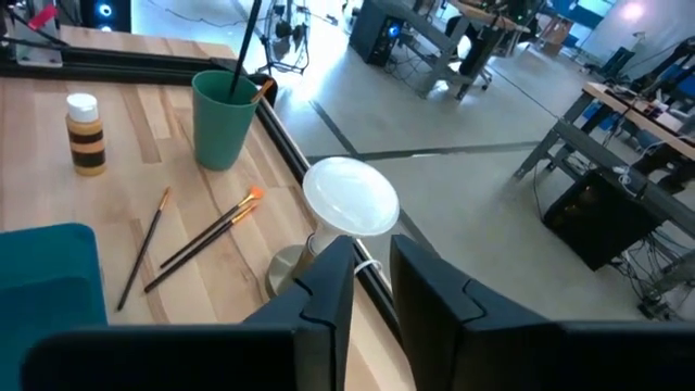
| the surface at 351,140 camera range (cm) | 239 |
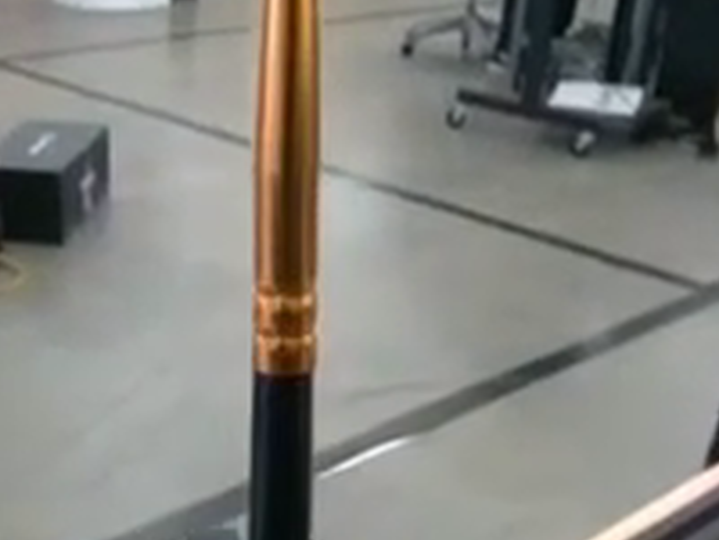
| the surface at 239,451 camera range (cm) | 216 |
